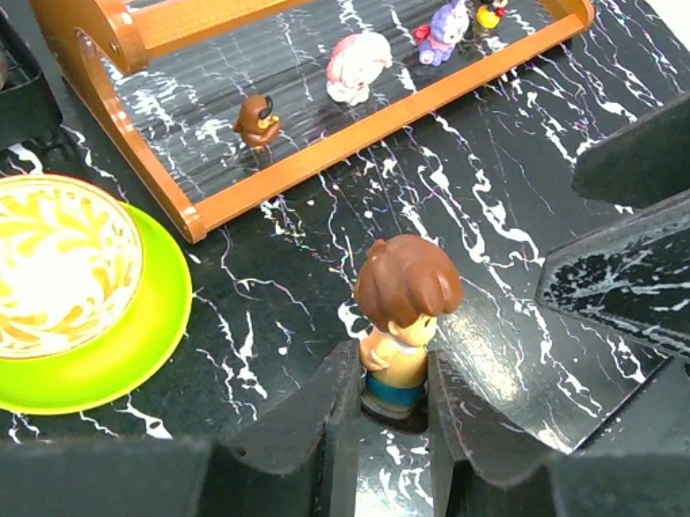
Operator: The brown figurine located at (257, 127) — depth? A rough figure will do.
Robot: 381 mm
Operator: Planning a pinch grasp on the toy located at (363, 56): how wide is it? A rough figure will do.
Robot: 40 mm
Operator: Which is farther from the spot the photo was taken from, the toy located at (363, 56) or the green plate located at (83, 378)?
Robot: the toy
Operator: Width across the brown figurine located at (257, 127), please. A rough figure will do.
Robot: 32 mm
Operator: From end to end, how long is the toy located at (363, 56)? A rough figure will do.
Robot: 64 mm
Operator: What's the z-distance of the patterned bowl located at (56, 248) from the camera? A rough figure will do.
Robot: 345 mm
